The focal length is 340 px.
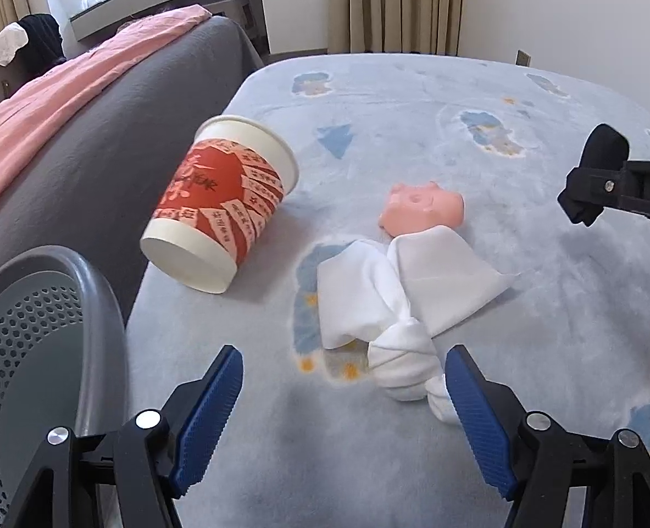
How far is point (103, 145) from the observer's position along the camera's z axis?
0.400 meters

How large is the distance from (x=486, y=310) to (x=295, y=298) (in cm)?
10.2

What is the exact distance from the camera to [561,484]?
0.046 meters

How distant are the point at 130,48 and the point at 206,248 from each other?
668 mm

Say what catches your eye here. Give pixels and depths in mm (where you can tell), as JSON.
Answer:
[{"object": "grey perforated bin", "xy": [11, 382]}, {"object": "crumpled white cloth", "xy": [396, 294], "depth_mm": 141}, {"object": "pink sheet", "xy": [11, 140]}, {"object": "pink pig toy", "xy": [421, 208], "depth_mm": 176}, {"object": "light blue blanket", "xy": [506, 129], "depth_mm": 279}]

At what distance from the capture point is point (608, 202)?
4.79 inches

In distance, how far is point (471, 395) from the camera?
88 mm

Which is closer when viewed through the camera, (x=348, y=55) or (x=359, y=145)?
(x=359, y=145)

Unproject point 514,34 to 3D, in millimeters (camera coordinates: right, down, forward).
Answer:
(709, -893, 925)

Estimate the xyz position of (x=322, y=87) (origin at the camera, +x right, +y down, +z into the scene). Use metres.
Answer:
(-0.005, -0.205, 0.355)

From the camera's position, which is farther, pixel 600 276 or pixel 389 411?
pixel 600 276

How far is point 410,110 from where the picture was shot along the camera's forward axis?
1.002 ft

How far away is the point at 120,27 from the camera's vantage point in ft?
5.099

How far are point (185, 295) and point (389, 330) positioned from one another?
0.396 feet

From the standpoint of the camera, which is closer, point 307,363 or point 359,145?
point 307,363

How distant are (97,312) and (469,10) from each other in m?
1.885

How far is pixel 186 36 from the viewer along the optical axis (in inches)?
25.91

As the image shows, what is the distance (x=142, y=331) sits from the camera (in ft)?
0.563
